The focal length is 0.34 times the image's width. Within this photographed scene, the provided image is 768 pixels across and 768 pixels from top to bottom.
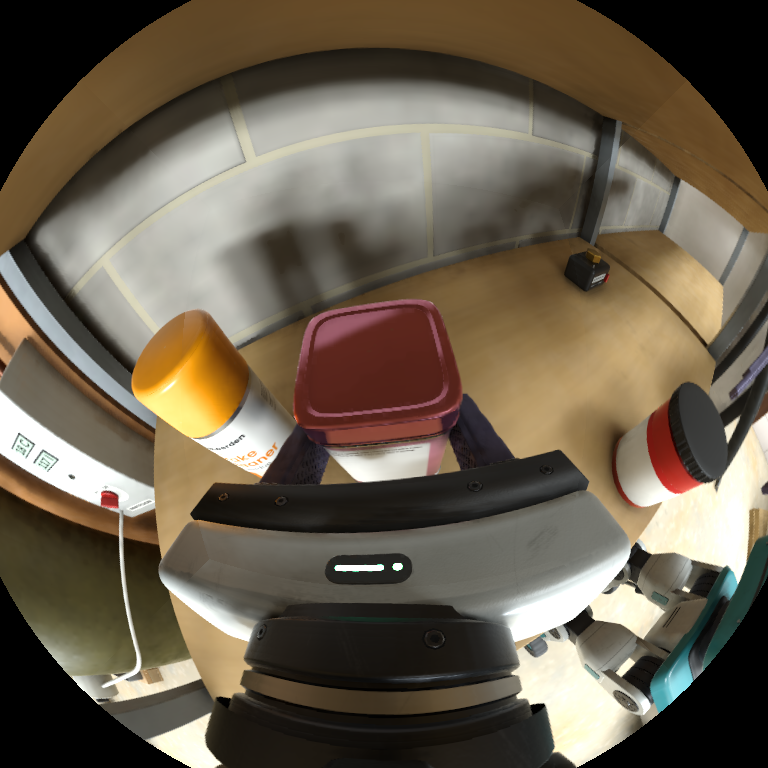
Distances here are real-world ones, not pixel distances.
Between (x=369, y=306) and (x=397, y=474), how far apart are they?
114 millimetres

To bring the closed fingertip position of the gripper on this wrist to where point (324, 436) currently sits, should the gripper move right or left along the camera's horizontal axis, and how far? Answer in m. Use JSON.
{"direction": "left", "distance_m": 0.028}

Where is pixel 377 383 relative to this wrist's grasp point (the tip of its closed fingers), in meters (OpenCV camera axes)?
(-0.005, -0.009, -0.095)

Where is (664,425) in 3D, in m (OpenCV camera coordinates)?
(0.234, 0.035, 0.122)

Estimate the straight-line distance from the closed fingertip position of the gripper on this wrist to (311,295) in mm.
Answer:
241

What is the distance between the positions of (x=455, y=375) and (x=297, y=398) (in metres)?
0.071

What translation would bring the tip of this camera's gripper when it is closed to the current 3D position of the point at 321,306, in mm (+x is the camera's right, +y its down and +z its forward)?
(-101, -131, 180)

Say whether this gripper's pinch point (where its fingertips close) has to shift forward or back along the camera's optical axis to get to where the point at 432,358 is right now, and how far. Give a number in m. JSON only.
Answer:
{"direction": "back", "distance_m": 0.091}

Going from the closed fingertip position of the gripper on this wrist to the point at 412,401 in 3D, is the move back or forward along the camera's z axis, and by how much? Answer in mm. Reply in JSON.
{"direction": "back", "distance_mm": 102}

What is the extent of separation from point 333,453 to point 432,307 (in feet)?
0.314

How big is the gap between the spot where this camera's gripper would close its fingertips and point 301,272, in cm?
23.8

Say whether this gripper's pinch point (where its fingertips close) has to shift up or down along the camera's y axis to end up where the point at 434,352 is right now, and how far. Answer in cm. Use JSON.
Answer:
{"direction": "up", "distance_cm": 2.4}

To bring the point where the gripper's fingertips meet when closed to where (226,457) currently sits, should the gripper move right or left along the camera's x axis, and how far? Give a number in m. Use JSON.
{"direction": "left", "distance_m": 0.112}

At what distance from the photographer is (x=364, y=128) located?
0.203 metres

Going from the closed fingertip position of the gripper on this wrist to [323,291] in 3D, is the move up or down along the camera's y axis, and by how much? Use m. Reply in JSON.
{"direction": "up", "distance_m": 0.150}

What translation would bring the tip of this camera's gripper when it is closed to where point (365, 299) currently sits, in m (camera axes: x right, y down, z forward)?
(-0.030, -0.136, 0.167)

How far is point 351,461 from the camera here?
0.471 feet

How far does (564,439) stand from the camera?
0.220 m

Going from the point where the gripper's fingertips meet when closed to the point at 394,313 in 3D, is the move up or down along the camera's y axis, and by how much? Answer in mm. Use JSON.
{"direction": "up", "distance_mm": 47}

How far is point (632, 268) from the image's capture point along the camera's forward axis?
0.391m
